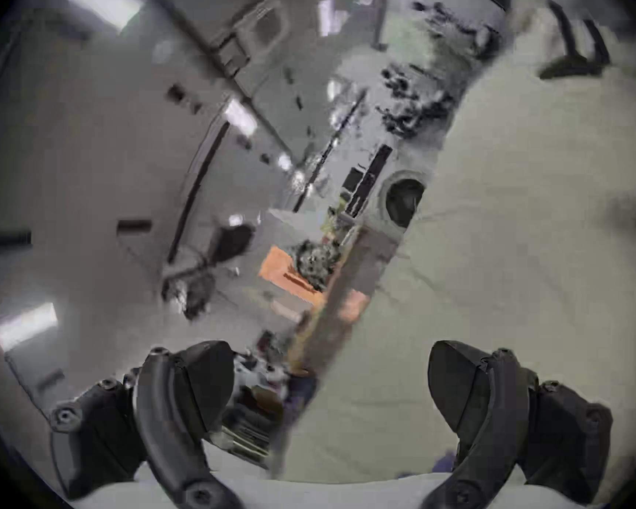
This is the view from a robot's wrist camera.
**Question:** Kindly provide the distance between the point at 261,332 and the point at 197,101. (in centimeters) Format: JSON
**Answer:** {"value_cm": 652.0}

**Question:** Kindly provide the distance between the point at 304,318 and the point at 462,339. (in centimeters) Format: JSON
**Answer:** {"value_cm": 118.1}

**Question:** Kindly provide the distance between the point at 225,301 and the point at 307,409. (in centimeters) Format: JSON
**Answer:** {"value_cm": 626.6}

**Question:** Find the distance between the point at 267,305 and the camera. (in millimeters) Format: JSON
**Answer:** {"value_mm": 6134}

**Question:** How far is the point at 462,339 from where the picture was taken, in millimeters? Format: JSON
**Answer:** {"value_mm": 285}

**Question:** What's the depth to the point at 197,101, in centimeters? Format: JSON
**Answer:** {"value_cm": 361.2}

